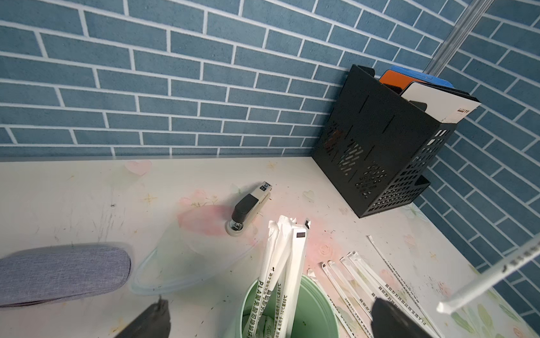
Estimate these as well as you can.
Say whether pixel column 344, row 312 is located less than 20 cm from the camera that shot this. No.
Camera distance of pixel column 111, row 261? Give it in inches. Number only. 12.1
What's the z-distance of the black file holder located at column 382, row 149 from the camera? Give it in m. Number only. 0.515
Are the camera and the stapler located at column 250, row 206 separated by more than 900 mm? No.
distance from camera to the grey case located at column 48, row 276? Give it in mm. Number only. 269
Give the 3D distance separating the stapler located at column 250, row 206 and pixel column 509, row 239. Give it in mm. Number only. 710
